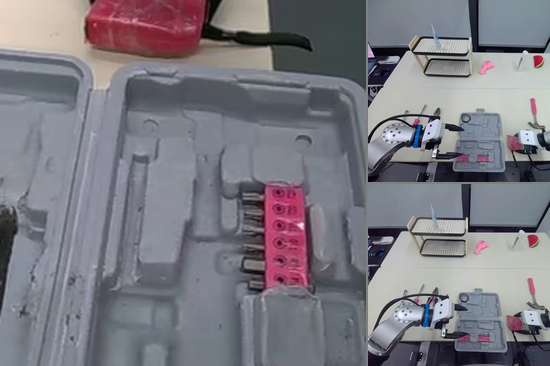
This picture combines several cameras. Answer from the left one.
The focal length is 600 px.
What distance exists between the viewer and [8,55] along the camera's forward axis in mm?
271

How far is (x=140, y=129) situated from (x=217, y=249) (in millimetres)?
65

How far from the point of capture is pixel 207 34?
312 millimetres

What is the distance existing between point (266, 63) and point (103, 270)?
0.481 feet

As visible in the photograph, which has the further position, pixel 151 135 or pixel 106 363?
pixel 151 135

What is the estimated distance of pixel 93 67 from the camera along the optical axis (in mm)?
301

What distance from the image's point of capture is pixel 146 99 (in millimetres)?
273

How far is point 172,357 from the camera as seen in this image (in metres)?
0.214

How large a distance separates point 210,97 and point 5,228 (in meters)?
0.192

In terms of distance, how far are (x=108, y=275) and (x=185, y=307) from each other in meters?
0.031

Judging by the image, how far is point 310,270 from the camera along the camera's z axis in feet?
0.750

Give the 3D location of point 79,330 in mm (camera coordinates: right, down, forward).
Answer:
(-35, 50, 203)

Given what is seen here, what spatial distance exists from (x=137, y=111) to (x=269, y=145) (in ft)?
0.200

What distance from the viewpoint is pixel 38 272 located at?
0.220 meters

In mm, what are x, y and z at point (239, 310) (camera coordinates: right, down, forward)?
(21, 48, 226)

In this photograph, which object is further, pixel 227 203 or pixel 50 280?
pixel 227 203

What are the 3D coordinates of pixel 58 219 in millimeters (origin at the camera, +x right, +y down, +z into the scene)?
(-47, 14, 229)

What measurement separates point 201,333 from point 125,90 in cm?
11.1

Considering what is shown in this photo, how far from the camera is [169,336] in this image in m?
0.218

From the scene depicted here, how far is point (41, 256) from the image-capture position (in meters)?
0.227

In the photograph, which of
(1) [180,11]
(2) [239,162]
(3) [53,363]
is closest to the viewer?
(3) [53,363]

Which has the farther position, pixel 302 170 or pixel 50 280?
pixel 302 170

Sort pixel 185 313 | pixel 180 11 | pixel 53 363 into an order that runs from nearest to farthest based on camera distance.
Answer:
pixel 53 363 → pixel 185 313 → pixel 180 11
